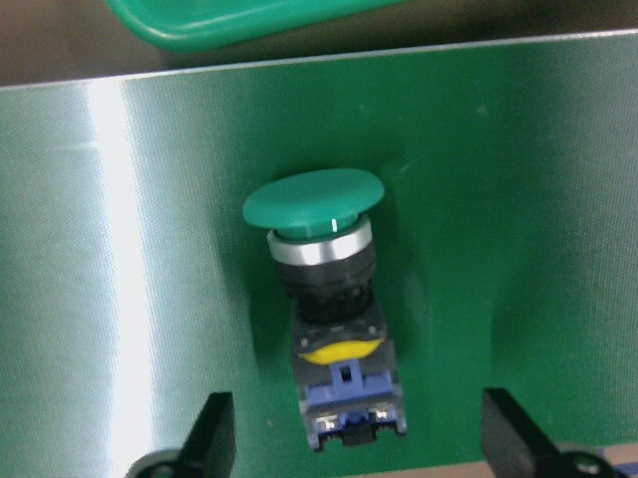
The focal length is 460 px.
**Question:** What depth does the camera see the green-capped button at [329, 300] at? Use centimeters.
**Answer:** 13.0

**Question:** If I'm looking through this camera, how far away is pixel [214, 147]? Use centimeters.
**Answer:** 14.2

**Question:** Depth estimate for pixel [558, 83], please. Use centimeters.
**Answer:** 14.1

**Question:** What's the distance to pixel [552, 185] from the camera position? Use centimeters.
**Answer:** 15.1

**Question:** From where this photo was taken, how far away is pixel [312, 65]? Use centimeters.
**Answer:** 13.6

